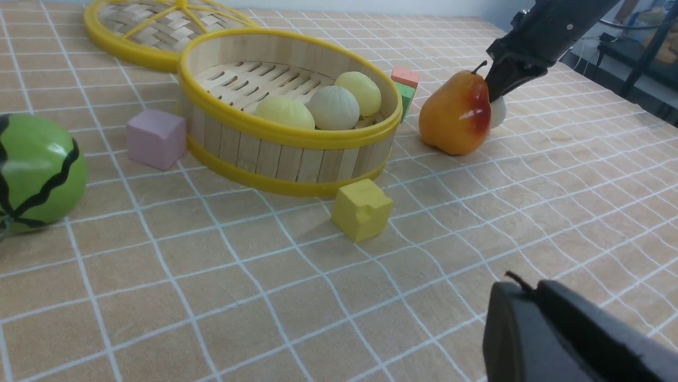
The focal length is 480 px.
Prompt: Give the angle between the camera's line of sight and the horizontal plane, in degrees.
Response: 34

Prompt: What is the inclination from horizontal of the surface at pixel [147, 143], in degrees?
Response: 87

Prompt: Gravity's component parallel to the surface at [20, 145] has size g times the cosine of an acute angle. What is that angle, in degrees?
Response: 62

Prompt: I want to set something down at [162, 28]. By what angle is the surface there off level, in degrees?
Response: 14

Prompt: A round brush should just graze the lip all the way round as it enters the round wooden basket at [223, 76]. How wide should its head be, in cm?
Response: 21.8

